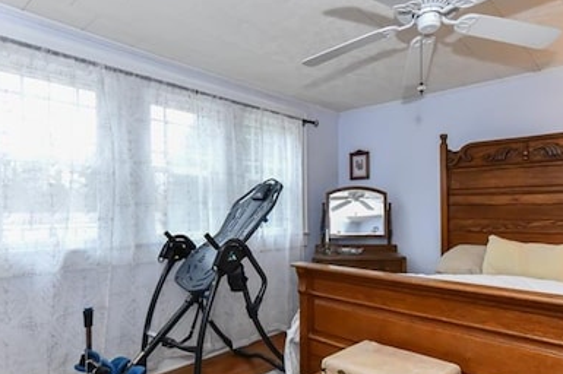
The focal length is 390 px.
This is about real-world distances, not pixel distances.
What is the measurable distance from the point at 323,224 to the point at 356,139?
3.66 feet

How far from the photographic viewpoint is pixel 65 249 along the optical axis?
2.66 meters

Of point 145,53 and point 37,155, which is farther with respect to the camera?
point 145,53

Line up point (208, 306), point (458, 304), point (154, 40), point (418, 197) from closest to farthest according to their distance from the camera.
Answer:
point (458, 304), point (208, 306), point (154, 40), point (418, 197)

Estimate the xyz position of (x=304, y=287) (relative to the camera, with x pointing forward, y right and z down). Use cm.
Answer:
(235, 15, 62)

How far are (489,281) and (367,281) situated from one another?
32.2 inches

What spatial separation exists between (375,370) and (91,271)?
2.09m

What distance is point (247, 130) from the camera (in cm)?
376

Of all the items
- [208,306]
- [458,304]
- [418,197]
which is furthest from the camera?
[418,197]

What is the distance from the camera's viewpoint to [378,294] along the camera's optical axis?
6.51ft

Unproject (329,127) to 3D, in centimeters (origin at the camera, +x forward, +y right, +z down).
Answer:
(473, 61, -70)

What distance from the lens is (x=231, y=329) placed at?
3.53 m

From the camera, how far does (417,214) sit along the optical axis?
13.2 ft

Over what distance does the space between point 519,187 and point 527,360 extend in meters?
2.15

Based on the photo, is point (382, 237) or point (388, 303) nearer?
point (388, 303)

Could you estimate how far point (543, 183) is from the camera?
304 cm

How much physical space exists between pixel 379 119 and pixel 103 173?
2910 millimetres

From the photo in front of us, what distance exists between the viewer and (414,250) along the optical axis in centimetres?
401

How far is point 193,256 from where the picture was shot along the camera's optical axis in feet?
9.39

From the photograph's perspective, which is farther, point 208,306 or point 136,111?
point 136,111

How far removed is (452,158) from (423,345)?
236cm

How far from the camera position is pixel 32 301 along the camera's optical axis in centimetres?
253

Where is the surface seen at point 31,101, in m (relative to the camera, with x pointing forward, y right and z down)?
(2.59, -1.50, -0.51)
